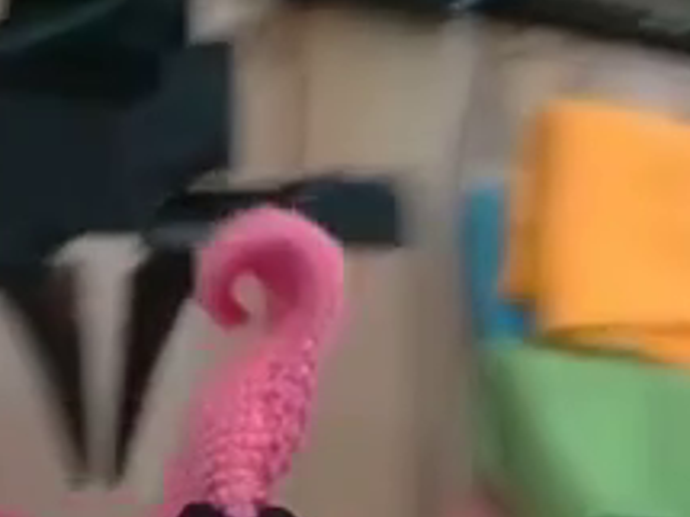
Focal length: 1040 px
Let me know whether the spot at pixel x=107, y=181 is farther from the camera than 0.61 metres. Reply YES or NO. NO
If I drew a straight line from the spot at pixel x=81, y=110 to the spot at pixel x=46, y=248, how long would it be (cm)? 4.2 centimetres
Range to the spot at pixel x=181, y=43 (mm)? 283 millimetres
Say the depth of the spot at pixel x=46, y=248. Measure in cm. 28.5 centimetres
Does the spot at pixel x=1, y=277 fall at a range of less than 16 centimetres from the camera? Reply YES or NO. NO
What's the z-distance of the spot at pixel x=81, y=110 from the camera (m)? 0.268 metres
